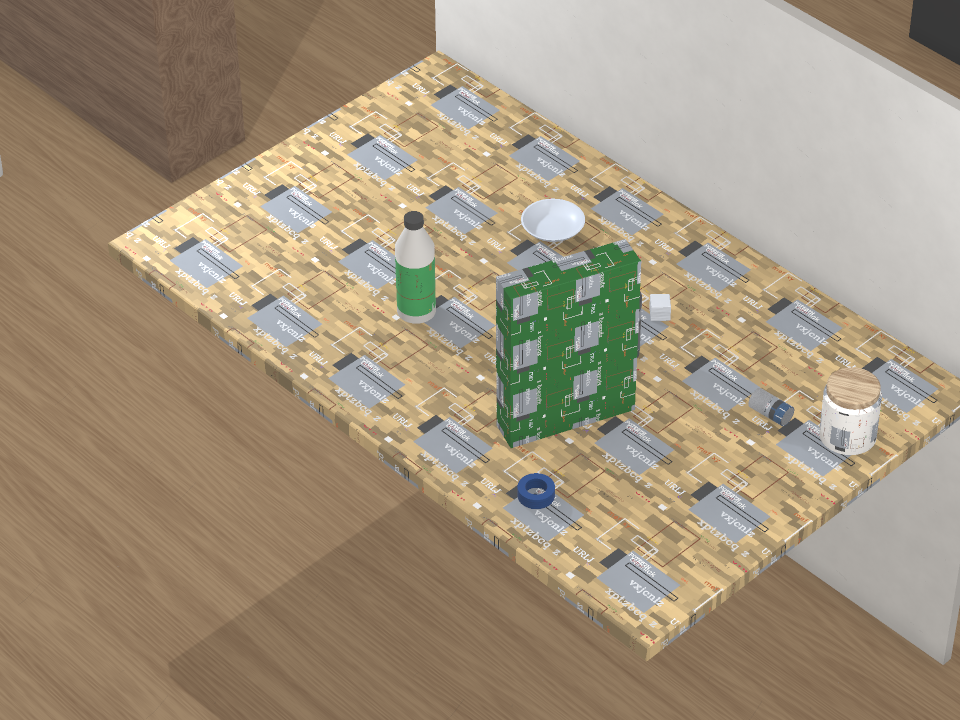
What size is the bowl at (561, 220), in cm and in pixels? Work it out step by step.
True size: about 10.1 cm
Edges: (521, 220), (584, 220)
Size in pixels = 584 - 521 = 63 px
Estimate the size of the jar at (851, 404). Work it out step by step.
True size: about 12.8 cm
Edges: (845, 454), (856, 368)
Size in pixels = sqrt((856 - 845)^2 + (454 - 368)^2) = 87 px
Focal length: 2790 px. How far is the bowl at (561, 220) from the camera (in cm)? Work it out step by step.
Distance from the camera = focal length * true size / size in pixels = 2790 * 10.1 / 63 = 447.3 cm
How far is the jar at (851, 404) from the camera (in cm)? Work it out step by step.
Distance from the camera = focal length * true size / size in pixels = 2790 * 12.8 / 87 = 410.5 cm
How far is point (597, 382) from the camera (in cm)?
408.5
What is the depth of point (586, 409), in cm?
411.4
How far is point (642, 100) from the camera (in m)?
4.456
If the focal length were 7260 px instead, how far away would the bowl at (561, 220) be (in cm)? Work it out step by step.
Distance from the camera = focal length * true size / size in pixels = 7260 * 10.1 / 63 = 1163.9 cm
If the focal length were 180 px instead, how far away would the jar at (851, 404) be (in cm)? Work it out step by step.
Distance from the camera = focal length * true size / size in pixels = 180 * 12.8 / 87 = 26.5 cm
